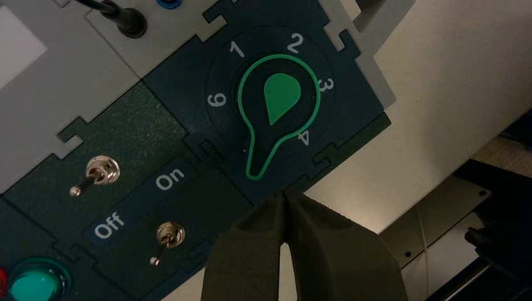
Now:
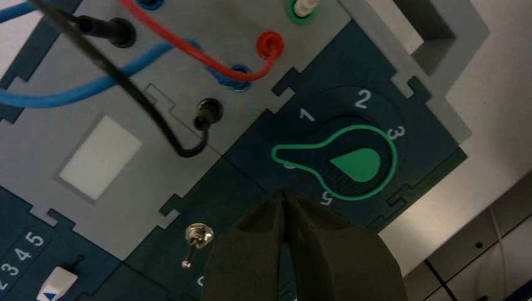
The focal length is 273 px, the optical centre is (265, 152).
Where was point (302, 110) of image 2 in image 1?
[232, 43]
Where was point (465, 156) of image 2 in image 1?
[389, 122]
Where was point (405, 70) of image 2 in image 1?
[338, 21]
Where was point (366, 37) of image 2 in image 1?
out of view
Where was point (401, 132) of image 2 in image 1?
[330, 85]
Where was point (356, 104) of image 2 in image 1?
[288, 47]
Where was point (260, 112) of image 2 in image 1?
[188, 37]
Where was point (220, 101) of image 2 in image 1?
[145, 16]
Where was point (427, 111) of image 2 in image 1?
[356, 68]
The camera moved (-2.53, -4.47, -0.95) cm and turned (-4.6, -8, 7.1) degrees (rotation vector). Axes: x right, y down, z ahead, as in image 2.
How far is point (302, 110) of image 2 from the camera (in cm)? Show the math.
In image 1: (232, 43)
Lens distortion: small
With the camera's turn undone = (232, 43) rotated by (4.6, 8, -7.1) degrees = (255, 21)
Disparity in y = 21 − 110 = -89 px
Pixels from centre = 21 − 152 = -131 px
Depth = (focal length × move down − pixels from centre × move ahead) ÷ disparity = (273 × (-4.47) − (-131) × (-0.95)) ÷ (-89) = (-1220.31 − 124.45) ÷ (-89) = -1344.76 ÷ (-89) = 15.1 cm
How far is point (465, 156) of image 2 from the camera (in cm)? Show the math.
In image 1: (389, 122)
Lens distortion: small
With the camera's turn undone = (389, 122) rotated by (4.6, 8, -7.1) degrees = (434, 77)
Disparity in y = 77 − 156 = -79 px
Pixels from centre = 77 − 152 = -75 px
Depth = (focal length × move down − pixels from centre × move ahead) ÷ disparity = (273 × (-4.47) − (-75) × (-0.95)) ÷ (-79) = (-1220.31 − 71.25) ÷ (-79) = -1291.56 ÷ (-79) = 16.3 cm
